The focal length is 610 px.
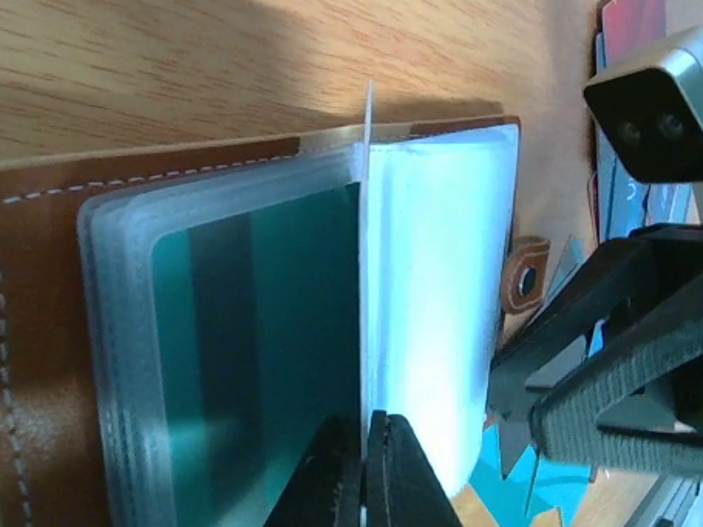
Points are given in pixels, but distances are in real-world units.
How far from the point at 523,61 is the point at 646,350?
0.318 ft

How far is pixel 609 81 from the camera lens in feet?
0.604

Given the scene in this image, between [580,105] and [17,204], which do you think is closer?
[17,204]

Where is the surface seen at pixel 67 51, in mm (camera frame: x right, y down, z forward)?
(-39, -29, 83)

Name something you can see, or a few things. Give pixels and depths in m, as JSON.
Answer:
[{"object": "teal card", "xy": [258, 334], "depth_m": 0.105}]

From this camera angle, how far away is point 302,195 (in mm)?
108

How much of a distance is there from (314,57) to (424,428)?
0.095 metres

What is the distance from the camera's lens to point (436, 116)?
15.7cm

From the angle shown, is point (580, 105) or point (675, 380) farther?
point (580, 105)

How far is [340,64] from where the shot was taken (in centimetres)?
12.6

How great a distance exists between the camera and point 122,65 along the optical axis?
0.089 m

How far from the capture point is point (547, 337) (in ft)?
0.629

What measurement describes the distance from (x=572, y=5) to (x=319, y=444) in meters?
0.197

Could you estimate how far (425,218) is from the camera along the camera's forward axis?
14.0cm

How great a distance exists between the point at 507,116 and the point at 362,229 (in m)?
0.093

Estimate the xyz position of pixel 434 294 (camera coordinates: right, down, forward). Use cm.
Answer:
(2.1, 0.7, 14.9)

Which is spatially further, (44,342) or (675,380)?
(675,380)

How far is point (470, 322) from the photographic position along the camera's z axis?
16.4cm
